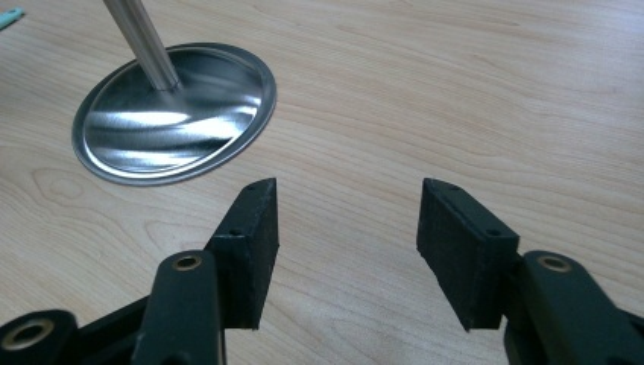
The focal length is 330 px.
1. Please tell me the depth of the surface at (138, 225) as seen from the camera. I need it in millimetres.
Around 187 mm.
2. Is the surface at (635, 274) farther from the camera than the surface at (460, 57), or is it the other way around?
The surface at (460, 57) sits farther back.
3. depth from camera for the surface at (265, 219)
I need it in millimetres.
Close to 86 mm.
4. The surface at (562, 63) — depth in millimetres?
That's 245 mm.
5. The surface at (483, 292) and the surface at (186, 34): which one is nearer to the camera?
The surface at (483, 292) is the nearer one.
